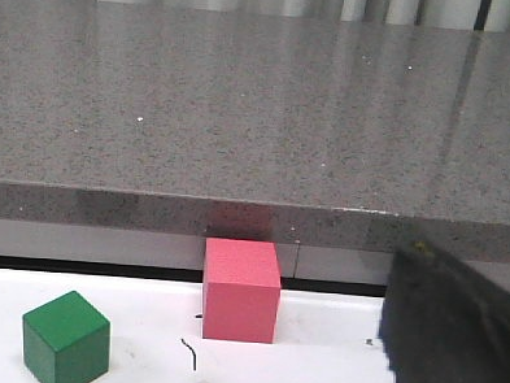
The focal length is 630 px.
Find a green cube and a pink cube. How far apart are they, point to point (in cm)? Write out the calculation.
Green cube: at (65, 342), depth ≈ 45.5 cm
Pink cube: at (240, 290), depth ≈ 50.8 cm
Gap across the image ≈ 13.2 cm
Depth gap = 50.8 - 45.5 = 5.3 cm
Distance = sqrt(gap across the image^2 + depth gap^2) = sqrt(13.2^2 + 5.3^2) = 14.2 cm
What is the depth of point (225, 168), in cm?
60.6
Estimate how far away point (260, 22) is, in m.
1.073
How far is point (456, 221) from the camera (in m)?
0.552
